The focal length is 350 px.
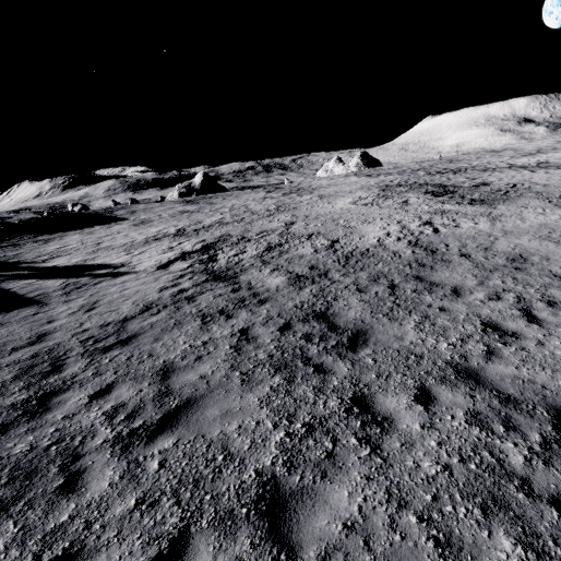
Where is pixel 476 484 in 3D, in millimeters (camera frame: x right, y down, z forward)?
(2259, 2345, 3706)

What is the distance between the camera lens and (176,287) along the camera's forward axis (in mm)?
13878

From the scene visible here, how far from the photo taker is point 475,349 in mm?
6674

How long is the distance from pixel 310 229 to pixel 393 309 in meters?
14.1

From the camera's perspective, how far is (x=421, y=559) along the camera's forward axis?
3.00 metres

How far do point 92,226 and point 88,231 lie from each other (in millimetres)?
5795

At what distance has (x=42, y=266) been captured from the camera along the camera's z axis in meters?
22.1

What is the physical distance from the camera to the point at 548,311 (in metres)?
7.76

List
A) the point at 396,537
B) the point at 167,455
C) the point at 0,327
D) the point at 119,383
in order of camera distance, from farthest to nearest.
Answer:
the point at 0,327, the point at 119,383, the point at 167,455, the point at 396,537

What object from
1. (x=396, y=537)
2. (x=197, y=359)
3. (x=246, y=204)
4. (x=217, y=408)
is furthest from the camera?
(x=246, y=204)

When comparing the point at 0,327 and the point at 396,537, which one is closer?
the point at 396,537

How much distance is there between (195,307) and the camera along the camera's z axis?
1122 centimetres

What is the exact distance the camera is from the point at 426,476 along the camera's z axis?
3.90 m

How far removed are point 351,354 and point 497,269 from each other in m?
7.05

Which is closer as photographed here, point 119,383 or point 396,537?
point 396,537

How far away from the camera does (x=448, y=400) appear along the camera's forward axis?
526 centimetres

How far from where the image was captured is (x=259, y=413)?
5.51 m

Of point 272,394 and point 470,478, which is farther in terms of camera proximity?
point 272,394

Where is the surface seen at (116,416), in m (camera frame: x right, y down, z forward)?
(-2.71, 2.28, 5.91)

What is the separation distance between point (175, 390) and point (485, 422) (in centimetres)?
519

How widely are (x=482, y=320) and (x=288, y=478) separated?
613 centimetres

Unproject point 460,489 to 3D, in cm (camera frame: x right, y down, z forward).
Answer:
(204, 238, 367)

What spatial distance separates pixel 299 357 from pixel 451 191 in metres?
29.1
